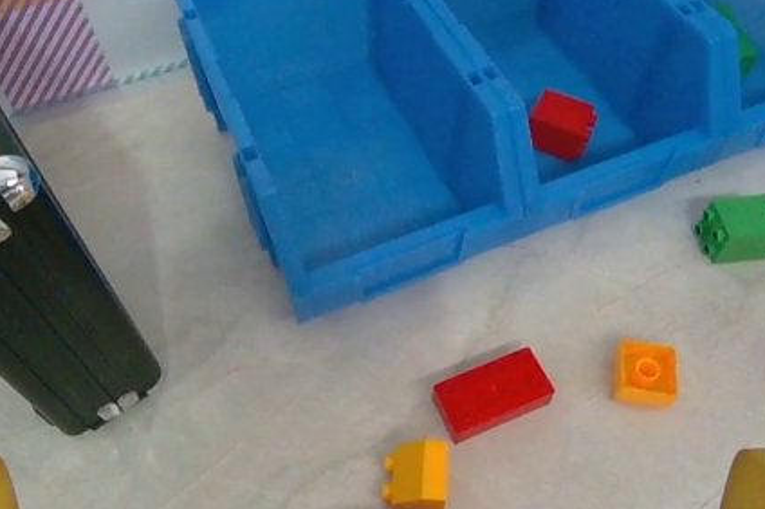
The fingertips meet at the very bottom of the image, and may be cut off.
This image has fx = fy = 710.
Compared with the jaws, the green brick near <738, 230> is off to the right.
Centering the tool tip on the yellow brick near <417, 466> calls for a sideways translation of 2.9 centimetres to the right.
Measured sideways from the fingers, the position of the red lego near <506, 388> is 8.3 centimetres to the right.
